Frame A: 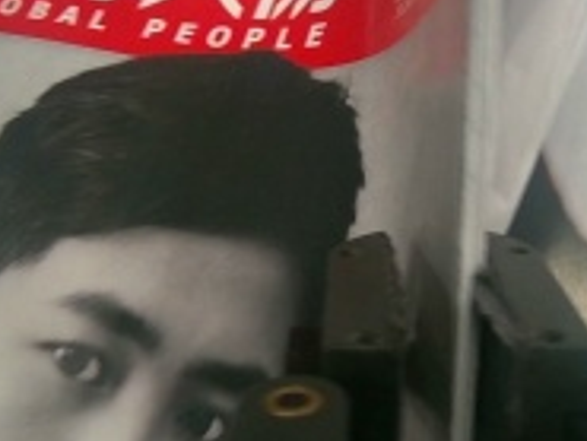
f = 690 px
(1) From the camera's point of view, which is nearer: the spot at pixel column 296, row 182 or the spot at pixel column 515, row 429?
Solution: spot at pixel column 515, row 429
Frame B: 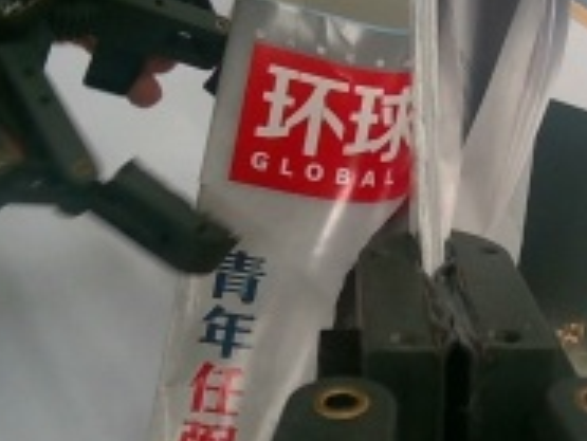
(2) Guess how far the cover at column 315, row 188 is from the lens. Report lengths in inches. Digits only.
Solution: 9.3
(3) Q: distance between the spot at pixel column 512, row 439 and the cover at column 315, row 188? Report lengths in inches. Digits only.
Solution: 6.6
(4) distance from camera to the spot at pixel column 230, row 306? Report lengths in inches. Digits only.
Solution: 9.1
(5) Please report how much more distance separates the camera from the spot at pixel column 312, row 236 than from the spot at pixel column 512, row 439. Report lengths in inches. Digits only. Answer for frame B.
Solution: 6.4
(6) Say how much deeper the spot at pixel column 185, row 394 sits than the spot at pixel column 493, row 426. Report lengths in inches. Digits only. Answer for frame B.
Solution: 6.2
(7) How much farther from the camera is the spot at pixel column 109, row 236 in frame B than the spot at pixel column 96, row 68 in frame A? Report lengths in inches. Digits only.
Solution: 8.2
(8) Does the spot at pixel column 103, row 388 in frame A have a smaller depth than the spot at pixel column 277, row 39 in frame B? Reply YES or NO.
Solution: YES.
